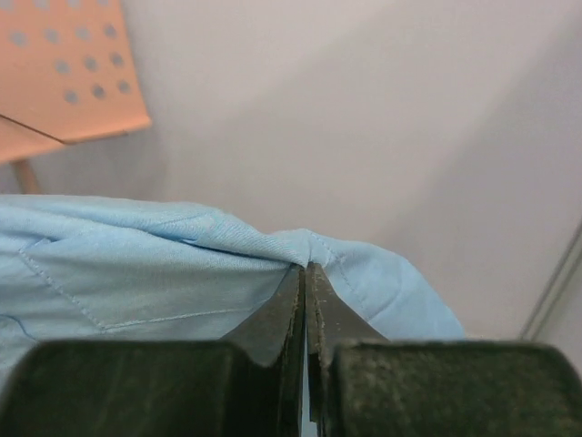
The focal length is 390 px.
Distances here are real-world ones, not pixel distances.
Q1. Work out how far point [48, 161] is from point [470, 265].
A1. Roughly 96.0 centimetres

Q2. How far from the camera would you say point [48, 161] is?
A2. Roughly 93.1 centimetres

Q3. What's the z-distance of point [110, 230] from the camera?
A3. Roughly 15.7 centimetres

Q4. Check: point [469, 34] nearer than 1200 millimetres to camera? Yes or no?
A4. Yes

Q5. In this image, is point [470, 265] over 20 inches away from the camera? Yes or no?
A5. Yes

